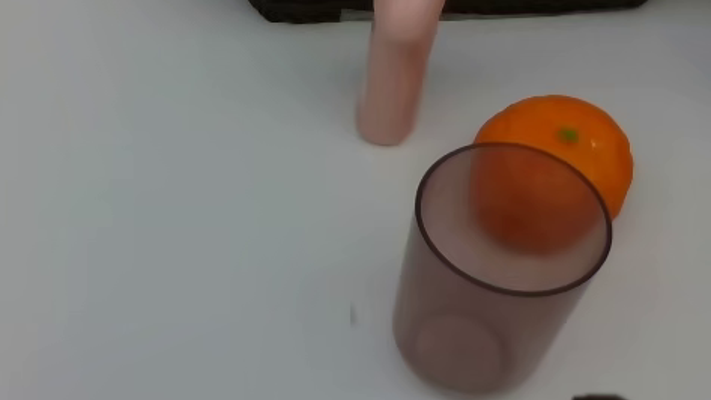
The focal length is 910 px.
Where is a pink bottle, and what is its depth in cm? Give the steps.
Position in the image: (405, 51)
Opposite edges: (373, 19), (435, 35)
Size in the image = sqrt((435 - 373)^2 + (35 - 19)^2) = 64 px
Physical size: about 3.0 cm
Distance from the camera = focal length * physical size / size in the image = 910 * 3.0 / 64 = 42.7 cm
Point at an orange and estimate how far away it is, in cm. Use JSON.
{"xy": [576, 142], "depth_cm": 41.8}
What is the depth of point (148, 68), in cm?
52.0
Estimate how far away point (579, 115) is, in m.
0.426
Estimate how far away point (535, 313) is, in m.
0.326
